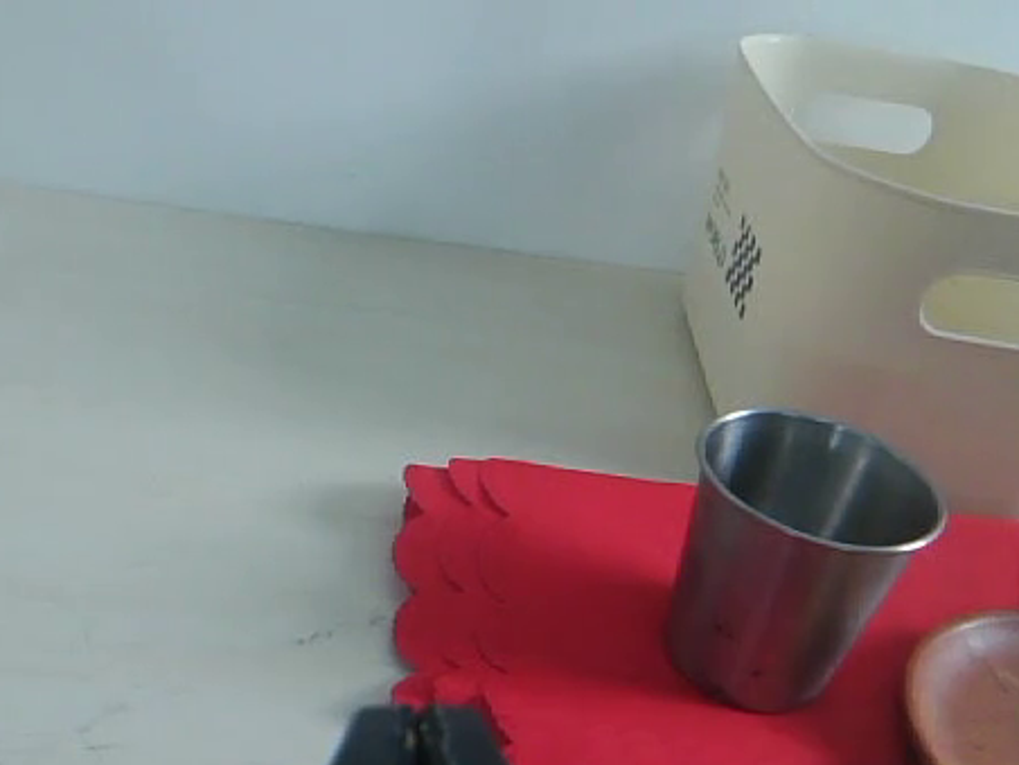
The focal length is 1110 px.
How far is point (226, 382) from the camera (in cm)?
50.1
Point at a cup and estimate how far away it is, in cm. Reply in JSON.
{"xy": [801, 558], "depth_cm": 31.9}
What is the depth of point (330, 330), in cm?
55.4
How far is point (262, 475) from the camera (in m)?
0.446
